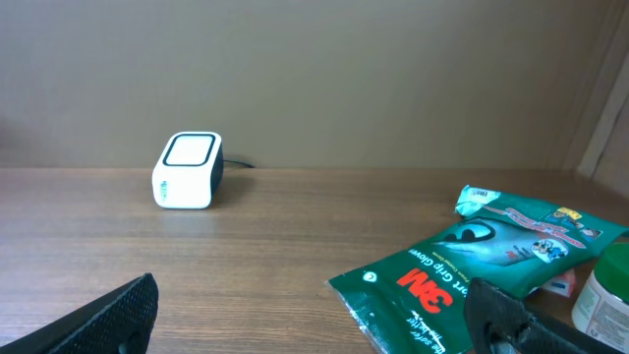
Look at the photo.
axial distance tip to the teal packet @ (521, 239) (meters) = 0.219
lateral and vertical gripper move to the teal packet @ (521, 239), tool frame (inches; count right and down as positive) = (9.1, 5.4)
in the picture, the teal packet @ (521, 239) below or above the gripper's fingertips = above
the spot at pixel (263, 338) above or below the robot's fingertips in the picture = below
